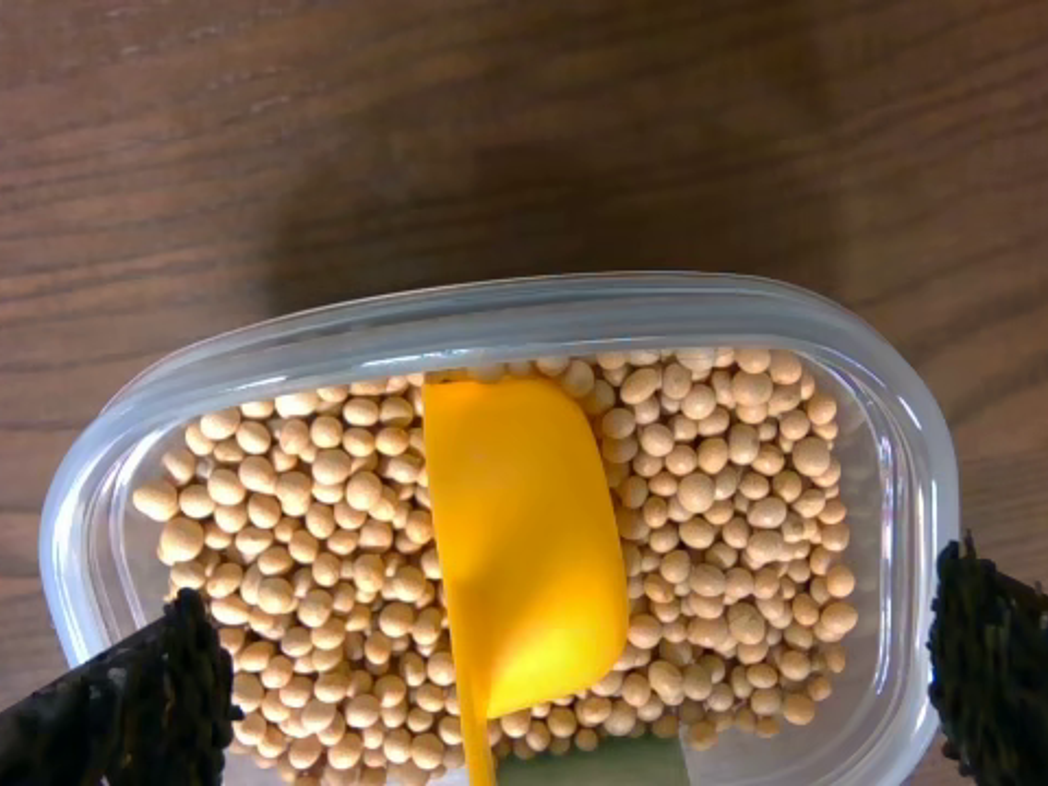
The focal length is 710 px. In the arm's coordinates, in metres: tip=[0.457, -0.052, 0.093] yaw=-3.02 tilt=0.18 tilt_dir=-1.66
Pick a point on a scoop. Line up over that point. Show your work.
Scoop: pixel (520, 492)
Going straight down, the gripper lands at: (547, 527)
Gap right in the image ~ -0.004 m
Gap up in the image ~ 0.007 m
Image right, in the arm's axes = (cos(yaw), sin(yaw)) = (cos(-3.02), sin(-3.02)) = (-0.993, -0.121)
Image up, in the arm's axes = (-sin(yaw), cos(yaw)) = (0.121, -0.993)
Move = gap right * image right + gap up * image up = -0.004 * (-0.993, -0.121) + 0.007 * (0.121, -0.993) = (0.005, -0.006) m
Goal = tip + move = (0.457, -0.052) + (0.005, -0.006) = (0.462, -0.058) m
Distance to move = sqrt(0.005**2 + (-0.006)**2) = 0.008 m
Lined up before the move (within 0.02 m)? 0.008 < 0.02, so yes
